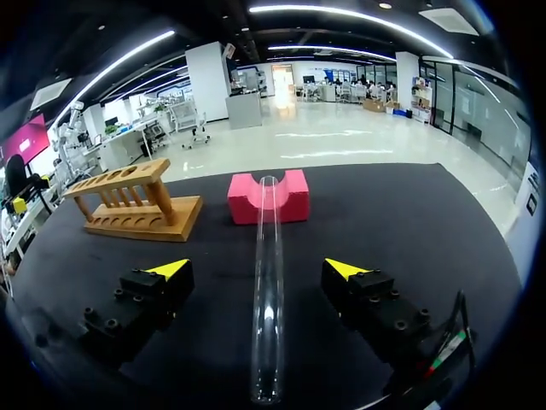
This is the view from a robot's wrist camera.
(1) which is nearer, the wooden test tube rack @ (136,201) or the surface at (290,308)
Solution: The surface at (290,308).
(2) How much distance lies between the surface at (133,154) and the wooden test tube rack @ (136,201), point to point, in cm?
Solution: About 406 cm.
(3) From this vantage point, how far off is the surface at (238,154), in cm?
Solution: About 251 cm.
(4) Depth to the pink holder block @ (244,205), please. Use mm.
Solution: About 179 mm.
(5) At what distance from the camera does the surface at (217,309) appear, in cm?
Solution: About 12 cm.
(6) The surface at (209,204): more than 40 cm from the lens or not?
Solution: No.
